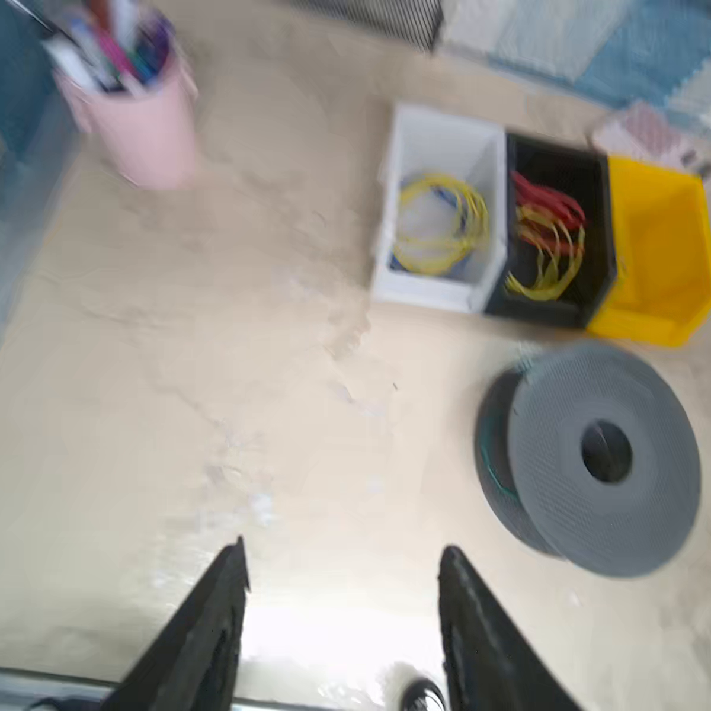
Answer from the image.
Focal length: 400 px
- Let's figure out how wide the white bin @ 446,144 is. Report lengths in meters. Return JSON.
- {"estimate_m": 0.125}
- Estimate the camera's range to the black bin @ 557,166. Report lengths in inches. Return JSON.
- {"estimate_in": 17.5}
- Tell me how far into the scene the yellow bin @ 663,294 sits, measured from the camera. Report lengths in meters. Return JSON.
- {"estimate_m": 0.472}
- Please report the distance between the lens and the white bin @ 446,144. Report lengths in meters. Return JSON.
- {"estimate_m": 0.433}
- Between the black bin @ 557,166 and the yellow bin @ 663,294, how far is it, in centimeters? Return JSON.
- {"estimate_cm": 19.5}
